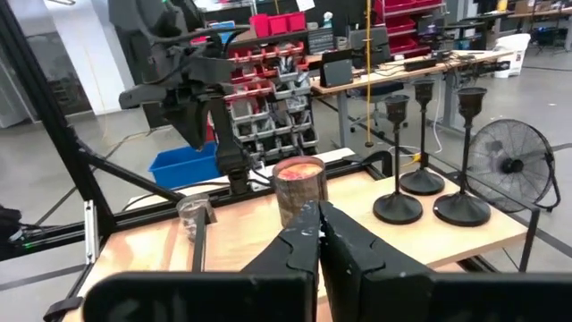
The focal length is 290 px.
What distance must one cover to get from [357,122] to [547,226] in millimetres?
2190

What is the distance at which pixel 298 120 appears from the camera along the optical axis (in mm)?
2508

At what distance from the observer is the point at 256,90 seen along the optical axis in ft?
7.742

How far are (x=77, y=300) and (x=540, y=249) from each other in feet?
6.490

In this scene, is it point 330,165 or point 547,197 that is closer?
point 330,165

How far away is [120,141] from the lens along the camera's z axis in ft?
13.752

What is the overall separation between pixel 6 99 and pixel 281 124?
5.223m

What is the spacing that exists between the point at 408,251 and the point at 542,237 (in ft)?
5.809

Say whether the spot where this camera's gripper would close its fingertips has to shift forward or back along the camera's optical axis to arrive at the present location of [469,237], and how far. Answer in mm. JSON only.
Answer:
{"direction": "forward", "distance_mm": 247}

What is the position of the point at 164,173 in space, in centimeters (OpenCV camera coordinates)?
(-100.1, 7.8, 234.8)

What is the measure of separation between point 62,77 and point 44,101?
545.1 centimetres

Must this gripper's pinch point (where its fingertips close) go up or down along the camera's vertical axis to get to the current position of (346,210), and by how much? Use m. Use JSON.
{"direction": "down", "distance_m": 0.055}

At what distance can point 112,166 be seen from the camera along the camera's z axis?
28.01 inches

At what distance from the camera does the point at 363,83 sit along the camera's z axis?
2388mm

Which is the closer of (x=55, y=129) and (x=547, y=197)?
(x=55, y=129)

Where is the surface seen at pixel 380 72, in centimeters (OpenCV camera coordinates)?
(85.3, -84.1, 267.0)

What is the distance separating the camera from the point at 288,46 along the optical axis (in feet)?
7.622

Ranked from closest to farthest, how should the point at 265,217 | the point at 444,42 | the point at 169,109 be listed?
the point at 169,109 → the point at 265,217 → the point at 444,42

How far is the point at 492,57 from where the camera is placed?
2.614 meters

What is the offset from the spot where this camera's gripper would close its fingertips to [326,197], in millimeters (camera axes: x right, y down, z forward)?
(45, 30, 309)

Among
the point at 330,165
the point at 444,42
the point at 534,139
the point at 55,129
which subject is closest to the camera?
the point at 55,129

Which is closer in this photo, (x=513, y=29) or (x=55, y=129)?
(x=55, y=129)

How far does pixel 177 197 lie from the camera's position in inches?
30.69

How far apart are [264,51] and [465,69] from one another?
194.4 cm

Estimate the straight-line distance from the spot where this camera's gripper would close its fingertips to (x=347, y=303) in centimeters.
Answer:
4.2

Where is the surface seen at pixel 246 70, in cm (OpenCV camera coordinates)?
(-33.7, -75.7, 236.0)

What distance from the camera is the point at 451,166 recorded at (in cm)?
233.3
